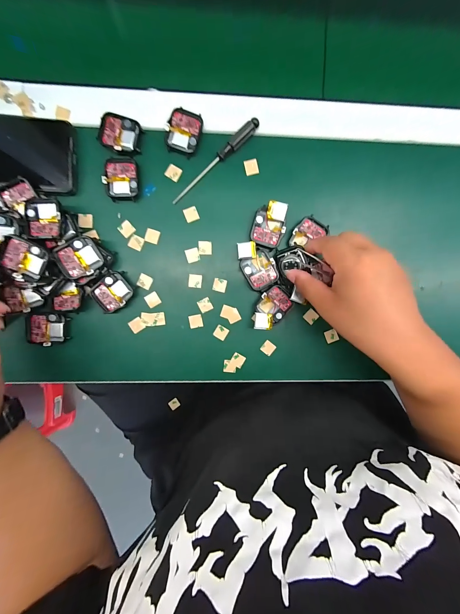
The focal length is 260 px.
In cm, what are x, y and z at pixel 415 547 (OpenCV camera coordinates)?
(11.8, 15.3, 16.1)

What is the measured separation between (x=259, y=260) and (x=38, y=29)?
66.0 centimetres

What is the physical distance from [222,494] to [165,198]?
0.311 metres

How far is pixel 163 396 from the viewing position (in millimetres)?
441

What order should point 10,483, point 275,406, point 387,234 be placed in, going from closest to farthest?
point 10,483 → point 275,406 → point 387,234

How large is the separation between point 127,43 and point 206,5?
22.6cm

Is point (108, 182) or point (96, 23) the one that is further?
point (96, 23)

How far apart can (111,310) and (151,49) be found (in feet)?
2.421

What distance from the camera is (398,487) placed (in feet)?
0.650

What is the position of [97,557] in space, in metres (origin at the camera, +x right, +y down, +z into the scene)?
(-0.147, 0.278, 0.295)

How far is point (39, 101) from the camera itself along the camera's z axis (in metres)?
0.293

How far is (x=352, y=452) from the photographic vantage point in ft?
0.819

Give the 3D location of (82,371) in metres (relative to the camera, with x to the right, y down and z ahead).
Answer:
(-0.173, 0.075, 0.310)

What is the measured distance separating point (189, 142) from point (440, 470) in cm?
40.2

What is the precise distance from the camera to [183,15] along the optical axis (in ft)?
2.073

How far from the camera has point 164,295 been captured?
1.029ft

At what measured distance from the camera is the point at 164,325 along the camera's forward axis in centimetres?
31.9

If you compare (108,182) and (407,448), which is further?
(108,182)

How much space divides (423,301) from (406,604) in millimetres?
467

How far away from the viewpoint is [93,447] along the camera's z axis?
3.427 feet

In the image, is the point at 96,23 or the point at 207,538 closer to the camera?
the point at 207,538

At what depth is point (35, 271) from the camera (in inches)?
10.62

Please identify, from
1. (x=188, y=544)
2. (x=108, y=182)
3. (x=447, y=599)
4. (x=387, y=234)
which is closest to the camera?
(x=447, y=599)
